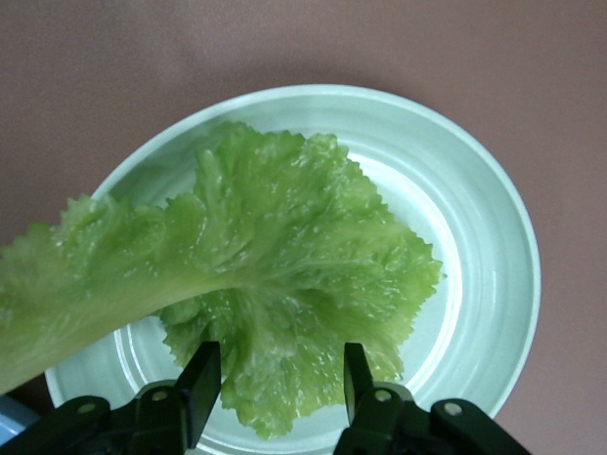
front-most of the point at (498, 103), the point at (46, 144)	the point at (46, 144)
the point at (238, 414) compared to the point at (597, 169), nearer	the point at (238, 414)
the point at (203, 421) depth (from camera)	136 mm
relative depth the point at (152, 358) wrt the point at (33, 80)	21 mm
the point at (498, 103) → the point at (597, 169) length	68 mm
